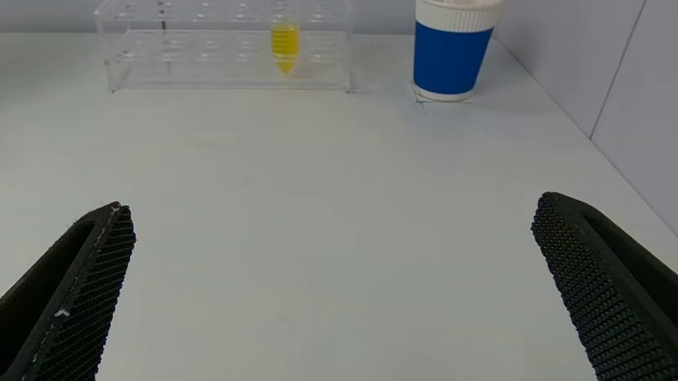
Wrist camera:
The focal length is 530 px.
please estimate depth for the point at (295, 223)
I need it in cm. 35.2 centimeters
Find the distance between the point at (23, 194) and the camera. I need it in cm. 36.1 centimeters
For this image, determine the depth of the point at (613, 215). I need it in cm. 38.5 centimeters
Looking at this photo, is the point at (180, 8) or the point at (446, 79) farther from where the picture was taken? the point at (180, 8)
